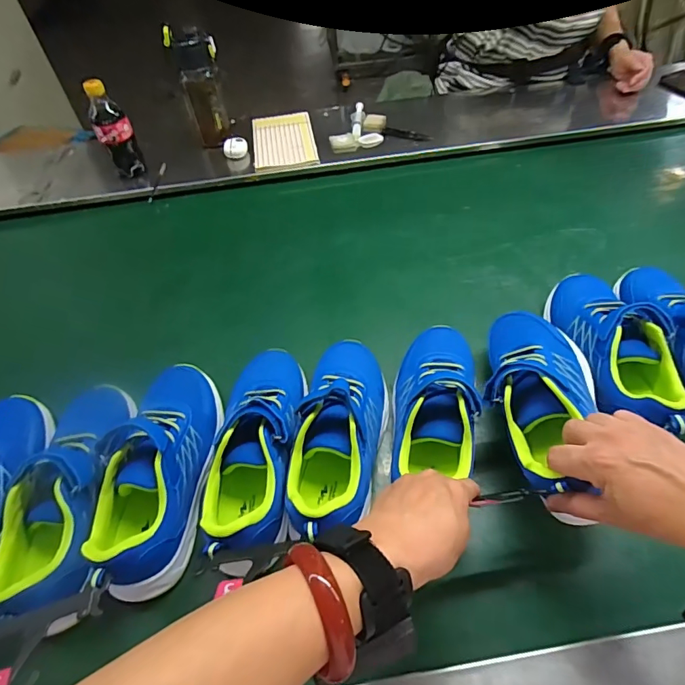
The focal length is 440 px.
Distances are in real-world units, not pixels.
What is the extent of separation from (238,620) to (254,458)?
0.754ft

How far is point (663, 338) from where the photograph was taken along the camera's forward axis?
18.15 inches

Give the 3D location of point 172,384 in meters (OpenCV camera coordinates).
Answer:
(-0.195, 0.049, 0.505)

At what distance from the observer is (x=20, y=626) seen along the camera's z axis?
0.349 meters

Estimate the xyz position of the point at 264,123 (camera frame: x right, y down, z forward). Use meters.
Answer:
(-0.168, -0.470, 0.948)

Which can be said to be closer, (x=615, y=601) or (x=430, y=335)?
(x=615, y=601)

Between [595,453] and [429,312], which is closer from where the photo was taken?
[595,453]

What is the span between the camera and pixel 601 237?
710mm

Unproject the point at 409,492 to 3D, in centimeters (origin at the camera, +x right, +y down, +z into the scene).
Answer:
(4.9, 10.9, 31.9)

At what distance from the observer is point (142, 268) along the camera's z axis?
1.027m

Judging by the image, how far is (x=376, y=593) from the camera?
0.242 metres

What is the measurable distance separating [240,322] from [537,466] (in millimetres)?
434

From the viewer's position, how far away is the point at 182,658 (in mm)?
188

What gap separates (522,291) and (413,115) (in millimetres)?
2011

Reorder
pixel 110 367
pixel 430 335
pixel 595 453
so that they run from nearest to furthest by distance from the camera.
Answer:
pixel 595 453
pixel 430 335
pixel 110 367

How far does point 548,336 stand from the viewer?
1.581 ft

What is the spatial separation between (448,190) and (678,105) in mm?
621

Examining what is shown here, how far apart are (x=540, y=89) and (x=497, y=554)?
1073 millimetres

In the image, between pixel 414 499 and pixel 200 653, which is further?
pixel 414 499

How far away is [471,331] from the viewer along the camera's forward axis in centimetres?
60.7

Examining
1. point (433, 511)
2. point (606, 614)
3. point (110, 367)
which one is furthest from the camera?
point (110, 367)

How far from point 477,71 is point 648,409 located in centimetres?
92.5

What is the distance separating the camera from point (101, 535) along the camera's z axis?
15.80 inches
